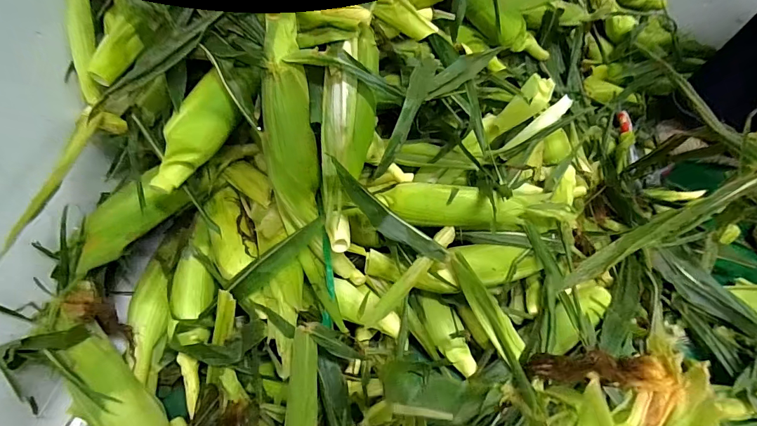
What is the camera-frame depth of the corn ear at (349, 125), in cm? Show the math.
Edges: (352, 38), (344, 252)
Physical span across the view ≈ 25.2 cm
Span in pixels = sqrt((352 - 344)^2 + (252 - 38)^2) = 214 px
Focal length ≈ 400 px
Depth = focal length * physical span / span in pixels = 400 * 25.2 / 214 = 47.1 cm
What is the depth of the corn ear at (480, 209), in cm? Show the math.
Edges: (379, 200), (576, 216)
Physical span across the view ≈ 27.7 cm
Span in pixels = sqrt((576 - 379)^2 + (216 - 200)^2) = 198 px
Depth = focal length * physical span / span in pixels = 400 * 27.7 / 198 = 56.0 cm
